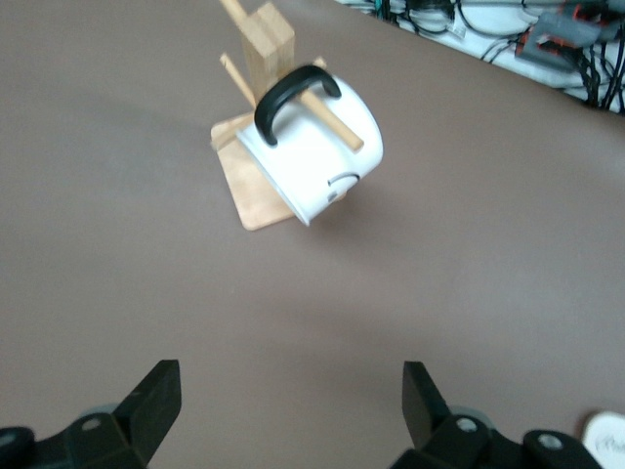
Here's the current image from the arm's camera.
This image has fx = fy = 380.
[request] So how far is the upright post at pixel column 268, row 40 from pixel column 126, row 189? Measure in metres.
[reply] It comes to 0.408 metres.
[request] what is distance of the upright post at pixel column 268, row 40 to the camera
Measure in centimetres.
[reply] 22.7 centimetres, roughly.
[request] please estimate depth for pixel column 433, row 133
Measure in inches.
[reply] 22.9 inches or so.
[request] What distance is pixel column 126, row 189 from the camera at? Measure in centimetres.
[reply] The camera is 54.8 centimetres from pixel column 126, row 189.
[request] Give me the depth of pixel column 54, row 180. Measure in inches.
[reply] 21.3 inches from the camera.
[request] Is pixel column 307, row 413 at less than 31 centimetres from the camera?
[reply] No.
